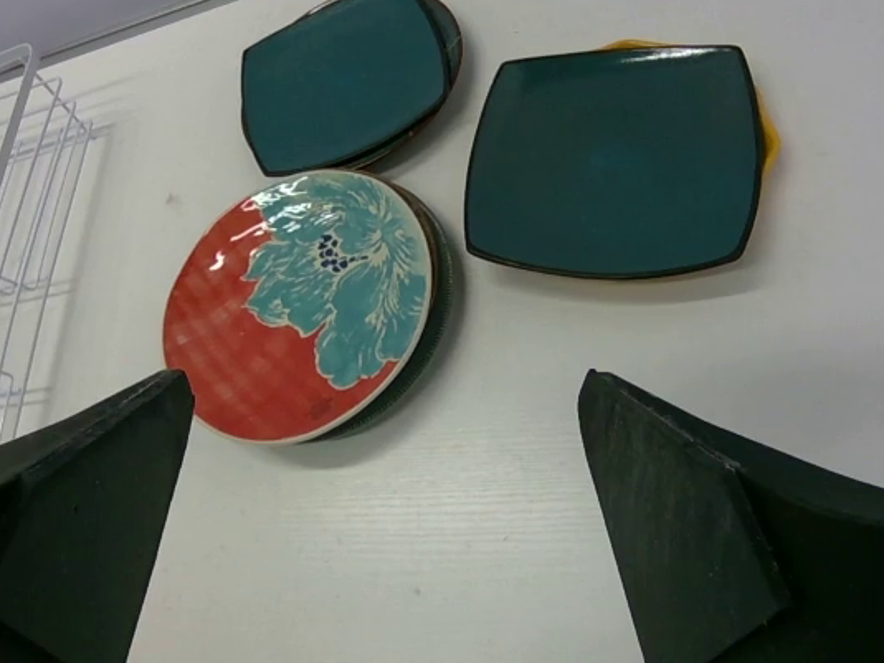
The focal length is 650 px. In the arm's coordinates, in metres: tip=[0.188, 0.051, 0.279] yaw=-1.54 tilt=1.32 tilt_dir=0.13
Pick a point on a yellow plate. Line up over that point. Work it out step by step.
Yellow plate: pixel (770, 147)
Where the gripper would land: (557, 517)
Offset right in the picture ≈ 0.160 m
Offset up in the picture ≈ 0.210 m
Picture right, in the arm's axes = (cos(yaw), sin(yaw)) = (cos(-1.54), sin(-1.54)) = (0.031, -1.000)
Picture up, in the arm's axes = (-sin(yaw), cos(yaw)) = (1.000, 0.031)
Move = offset right · picture right + offset up · picture up = 0.160 · (0.031, -1.000) + 0.210 · (1.000, 0.031) = (0.215, -0.153) m
Target = tip + move = (0.188, 0.051) + (0.215, -0.153) = (0.403, -0.102) m
Length of the move = √(0.215² + (-0.153)²) = 0.264 m
Lined up to begin with (within 0.02 m)? 0.264 ≥ 0.02, so no
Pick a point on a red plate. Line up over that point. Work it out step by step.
Red plate: pixel (301, 308)
Where the gripper would land: (557, 517)
Offset right in the picture ≈ -0.161 m
Offset up in the picture ≈ 0.150 m
Picture right, in the arm's axes = (cos(yaw), sin(yaw)) = (cos(-1.54), sin(-1.54)) = (0.031, -1.000)
Picture up, in the arm's axes = (-sin(yaw), cos(yaw)) = (1.000, 0.031)
Move = offset right · picture right + offset up · picture up = -0.161 · (0.031, -1.000) + 0.150 · (1.000, 0.031) = (0.145, 0.166) m
Target = tip + move = (0.188, 0.051) + (0.145, 0.166) = (0.333, 0.217) m
Length of the move = √(0.145² + 0.166²) = 0.220 m
Lined up to begin with (within 0.02 m)? 0.220 ≥ 0.02, so no
